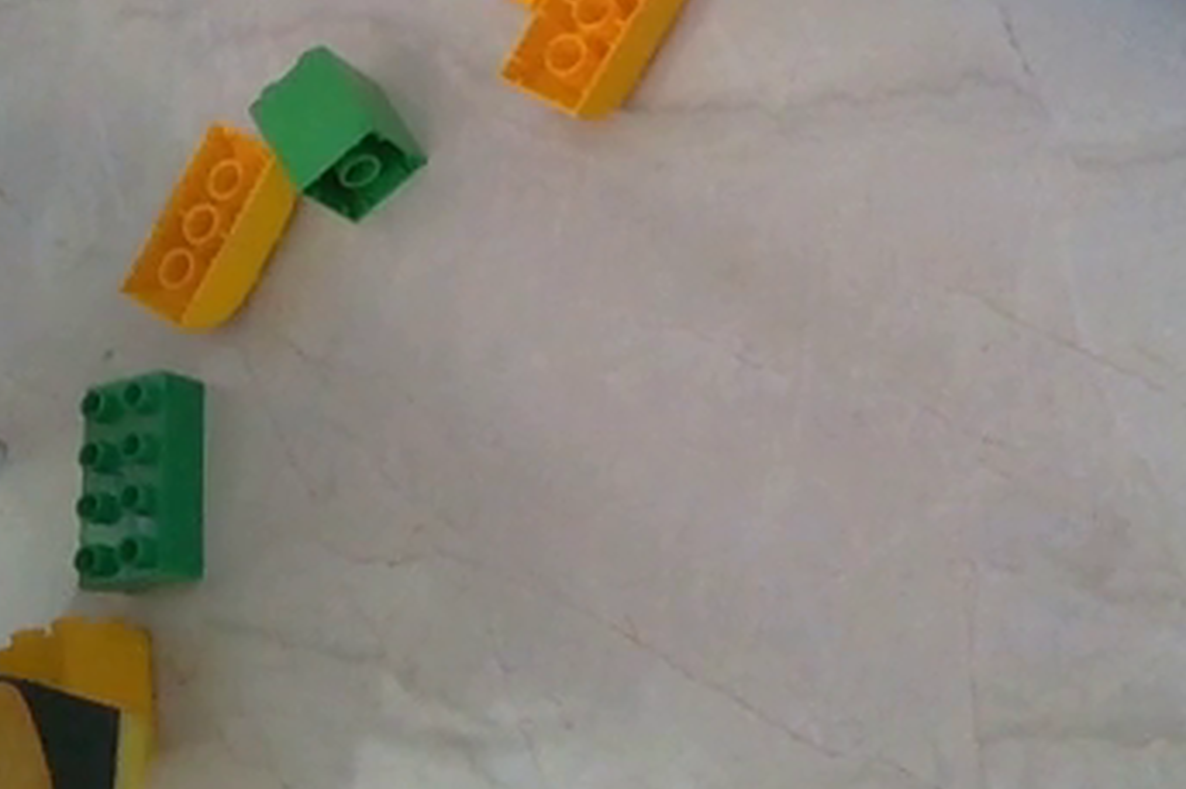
Is the width of the orange lego located at (232, 205) under 2.3 centimeters? Answer: No.
Which lateral direction should the orange lego located at (232, 205) be displaced in so that it is horizontally centred in the frame, the camera remaining stationary? Answer: right
